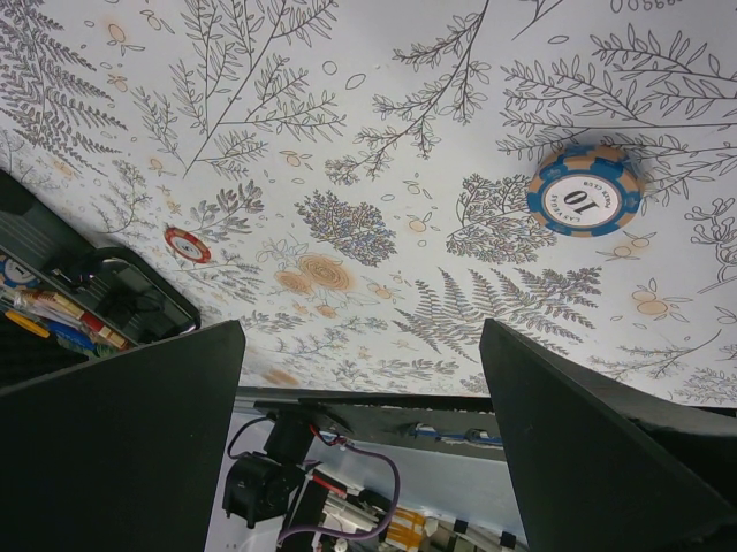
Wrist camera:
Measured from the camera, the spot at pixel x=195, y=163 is 27 centimeters away.
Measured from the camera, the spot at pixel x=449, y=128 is 18 centimeters away.
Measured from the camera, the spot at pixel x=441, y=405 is 44 centimeters away.
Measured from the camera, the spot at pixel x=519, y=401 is 11 centimeters away.
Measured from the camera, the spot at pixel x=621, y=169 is 16 centimeters away.
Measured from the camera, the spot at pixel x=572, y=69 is 15 centimeters away.
